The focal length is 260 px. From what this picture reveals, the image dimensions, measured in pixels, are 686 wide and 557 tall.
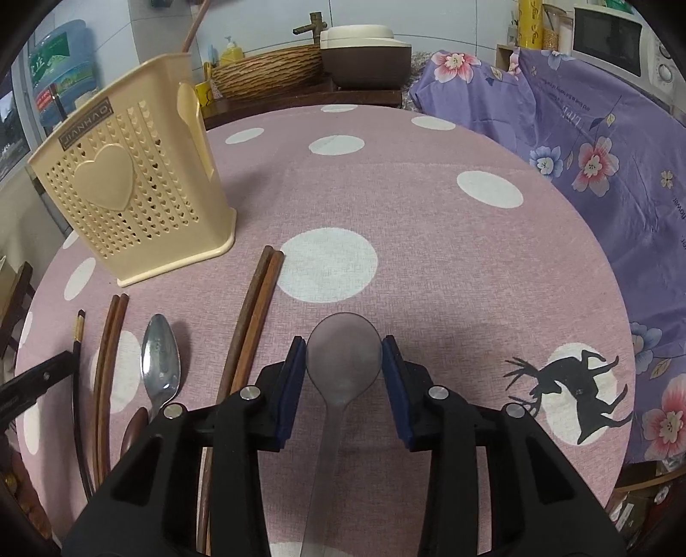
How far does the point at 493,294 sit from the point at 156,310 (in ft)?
0.786

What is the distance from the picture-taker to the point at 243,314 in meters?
0.151

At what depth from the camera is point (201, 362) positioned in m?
0.136

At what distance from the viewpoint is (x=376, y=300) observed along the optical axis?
6.11 inches

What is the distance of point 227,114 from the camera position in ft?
1.934

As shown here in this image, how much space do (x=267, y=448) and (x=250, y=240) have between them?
16.7 centimetres

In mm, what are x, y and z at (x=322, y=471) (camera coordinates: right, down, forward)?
(-10, 90, 97)

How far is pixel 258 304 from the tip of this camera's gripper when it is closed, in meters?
0.062

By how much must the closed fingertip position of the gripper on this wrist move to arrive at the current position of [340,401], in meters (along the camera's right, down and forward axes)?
(-0.003, 0.021, -0.017)

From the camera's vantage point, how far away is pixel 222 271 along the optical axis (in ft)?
0.597

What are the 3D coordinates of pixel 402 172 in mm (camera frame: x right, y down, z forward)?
(59, -106, 248)

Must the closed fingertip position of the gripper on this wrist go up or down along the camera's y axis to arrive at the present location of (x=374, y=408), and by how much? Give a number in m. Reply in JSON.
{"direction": "down", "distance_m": 0.027}

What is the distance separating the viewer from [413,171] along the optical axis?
0.817 feet

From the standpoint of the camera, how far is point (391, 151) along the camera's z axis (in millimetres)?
283

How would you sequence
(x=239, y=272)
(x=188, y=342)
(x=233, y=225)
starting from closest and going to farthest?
(x=188, y=342)
(x=239, y=272)
(x=233, y=225)

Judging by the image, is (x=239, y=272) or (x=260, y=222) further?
(x=260, y=222)

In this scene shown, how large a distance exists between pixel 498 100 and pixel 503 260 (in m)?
0.615

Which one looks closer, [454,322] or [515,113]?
[454,322]

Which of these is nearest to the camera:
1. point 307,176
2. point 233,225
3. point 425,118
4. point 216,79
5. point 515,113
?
point 233,225

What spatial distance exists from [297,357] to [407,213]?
0.490 feet

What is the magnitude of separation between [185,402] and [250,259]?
112 millimetres

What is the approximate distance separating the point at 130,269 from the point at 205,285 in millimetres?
87

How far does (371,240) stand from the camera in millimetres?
188

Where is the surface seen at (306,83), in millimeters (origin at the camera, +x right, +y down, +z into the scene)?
(-111, -580, 631)

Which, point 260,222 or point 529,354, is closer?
point 529,354

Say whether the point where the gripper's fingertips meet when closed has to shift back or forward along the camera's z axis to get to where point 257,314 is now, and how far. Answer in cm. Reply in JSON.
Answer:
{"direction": "forward", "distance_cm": 2.1}

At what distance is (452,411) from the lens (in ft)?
0.218
